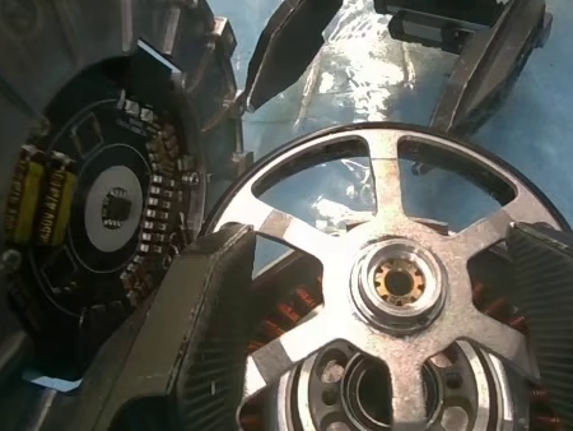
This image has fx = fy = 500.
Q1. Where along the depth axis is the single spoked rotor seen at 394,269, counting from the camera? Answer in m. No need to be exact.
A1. 0.09 m

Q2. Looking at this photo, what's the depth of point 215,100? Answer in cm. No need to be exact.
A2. 12 cm

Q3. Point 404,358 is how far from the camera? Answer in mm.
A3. 88 mm

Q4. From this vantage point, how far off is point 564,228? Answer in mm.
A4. 96 mm

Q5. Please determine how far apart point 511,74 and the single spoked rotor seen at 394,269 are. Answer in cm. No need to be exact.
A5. 10 cm

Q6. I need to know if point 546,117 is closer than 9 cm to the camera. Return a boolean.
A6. false

